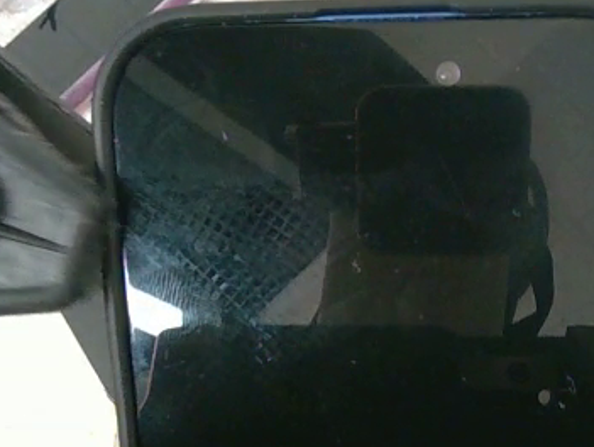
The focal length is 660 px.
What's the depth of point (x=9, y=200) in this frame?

Point (x=9, y=200) sits about 3.3 inches away.

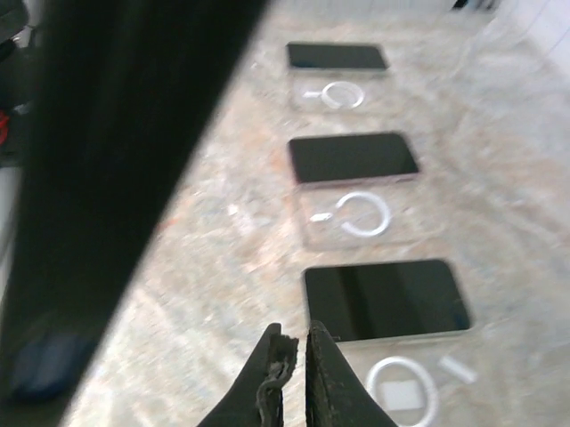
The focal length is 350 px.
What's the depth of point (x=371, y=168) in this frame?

Point (x=371, y=168) sits about 15.3 inches away.

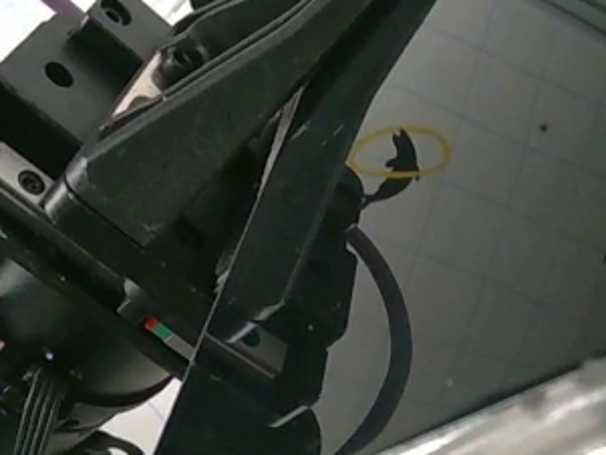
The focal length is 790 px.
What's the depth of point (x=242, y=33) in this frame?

Point (x=242, y=33) sits about 6.7 inches away.

